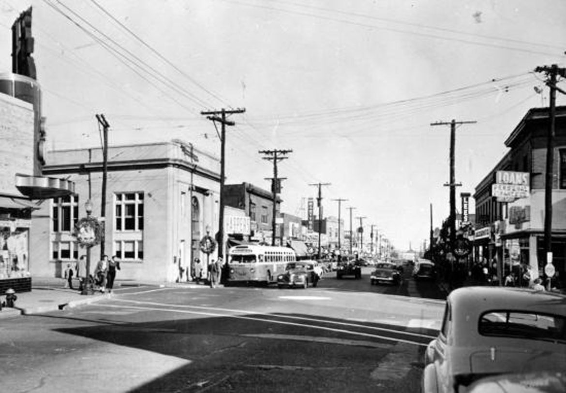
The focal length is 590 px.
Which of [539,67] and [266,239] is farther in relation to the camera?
[266,239]

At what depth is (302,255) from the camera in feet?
245

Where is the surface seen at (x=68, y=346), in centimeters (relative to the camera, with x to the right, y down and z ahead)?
(-419, 293, 1155)

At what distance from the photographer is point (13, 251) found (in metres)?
24.3

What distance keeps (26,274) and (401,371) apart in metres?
20.5

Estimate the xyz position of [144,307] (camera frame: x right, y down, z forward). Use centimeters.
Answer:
(-492, 394, 2105)

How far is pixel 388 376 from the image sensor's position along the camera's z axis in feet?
30.0

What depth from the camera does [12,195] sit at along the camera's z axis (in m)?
24.0

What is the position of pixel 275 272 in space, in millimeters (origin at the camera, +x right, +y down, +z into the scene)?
(-541, 5143, 40031)

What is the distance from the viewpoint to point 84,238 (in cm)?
2533

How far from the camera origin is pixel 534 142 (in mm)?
33344

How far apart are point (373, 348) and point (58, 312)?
38.6ft

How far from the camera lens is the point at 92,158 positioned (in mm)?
44094

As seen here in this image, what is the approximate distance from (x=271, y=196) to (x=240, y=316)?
55.8m

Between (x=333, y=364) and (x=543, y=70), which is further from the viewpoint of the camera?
(x=543, y=70)

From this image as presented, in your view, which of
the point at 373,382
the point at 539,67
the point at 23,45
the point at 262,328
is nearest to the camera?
the point at 373,382

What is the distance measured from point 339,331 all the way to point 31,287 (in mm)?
19827

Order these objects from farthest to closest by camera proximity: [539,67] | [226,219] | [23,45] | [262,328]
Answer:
1. [226,219]
2. [23,45]
3. [539,67]
4. [262,328]

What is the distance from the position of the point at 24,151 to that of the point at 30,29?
7237mm

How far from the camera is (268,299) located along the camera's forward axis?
79.8ft

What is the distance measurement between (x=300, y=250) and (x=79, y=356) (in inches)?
2512

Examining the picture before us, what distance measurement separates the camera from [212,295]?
88.6ft

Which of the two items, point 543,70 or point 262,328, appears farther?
point 543,70
